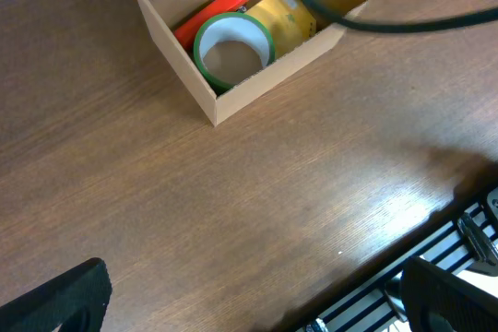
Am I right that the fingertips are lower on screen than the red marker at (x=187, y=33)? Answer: yes
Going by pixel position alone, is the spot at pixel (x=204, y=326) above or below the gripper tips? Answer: below
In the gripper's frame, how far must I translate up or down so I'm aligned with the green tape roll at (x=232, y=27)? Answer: 6.5 centimeters up
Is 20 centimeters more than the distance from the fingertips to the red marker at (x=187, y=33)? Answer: no
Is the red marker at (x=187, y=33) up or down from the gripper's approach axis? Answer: up
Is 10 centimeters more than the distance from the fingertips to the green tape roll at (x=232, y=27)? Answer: no
